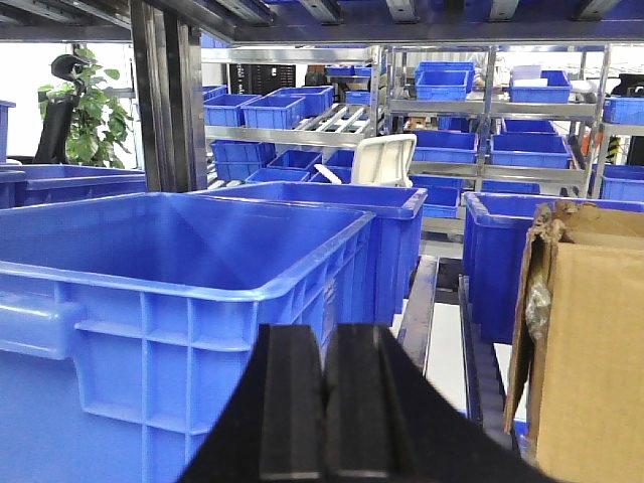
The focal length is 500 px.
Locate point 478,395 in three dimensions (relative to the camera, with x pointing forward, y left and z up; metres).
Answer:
(0.509, -0.159, -0.174)

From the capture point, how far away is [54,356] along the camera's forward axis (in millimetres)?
269

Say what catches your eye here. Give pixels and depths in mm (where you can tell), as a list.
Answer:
- brown cardboard box (594, 343): 315 mm
- green potted plant (96, 121)
- big blue plastic crate (162, 303): 259 mm

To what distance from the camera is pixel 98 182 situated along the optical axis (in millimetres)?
906

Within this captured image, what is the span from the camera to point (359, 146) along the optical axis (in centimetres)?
223.0

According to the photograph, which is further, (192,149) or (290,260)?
(192,149)

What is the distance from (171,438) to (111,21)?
968 mm

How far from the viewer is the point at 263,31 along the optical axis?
1011 mm

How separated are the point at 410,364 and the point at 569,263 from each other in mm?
254

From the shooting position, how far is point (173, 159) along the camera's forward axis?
0.970 metres

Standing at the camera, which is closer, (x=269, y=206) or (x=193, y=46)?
(x=269, y=206)

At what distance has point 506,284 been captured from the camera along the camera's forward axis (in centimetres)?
64.1

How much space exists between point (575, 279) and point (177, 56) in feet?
2.585

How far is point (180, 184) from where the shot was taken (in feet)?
3.236

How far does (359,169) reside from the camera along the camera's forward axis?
2271mm

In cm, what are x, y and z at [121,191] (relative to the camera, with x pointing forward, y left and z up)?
(96.8, 38.8, 6.4)

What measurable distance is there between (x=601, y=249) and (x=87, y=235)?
509 mm

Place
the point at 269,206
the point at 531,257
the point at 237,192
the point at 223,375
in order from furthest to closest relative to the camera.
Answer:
the point at 237,192
the point at 269,206
the point at 531,257
the point at 223,375
